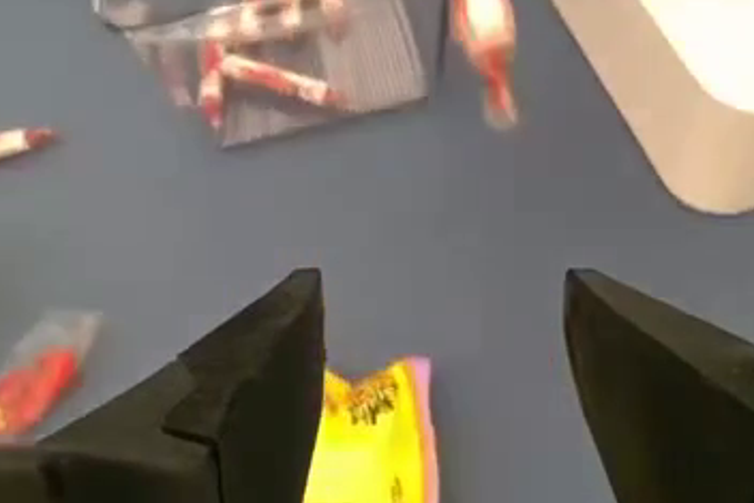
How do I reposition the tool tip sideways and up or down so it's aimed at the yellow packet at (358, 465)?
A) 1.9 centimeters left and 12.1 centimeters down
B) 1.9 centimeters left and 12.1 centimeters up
A
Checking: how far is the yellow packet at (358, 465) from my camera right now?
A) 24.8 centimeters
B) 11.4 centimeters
A
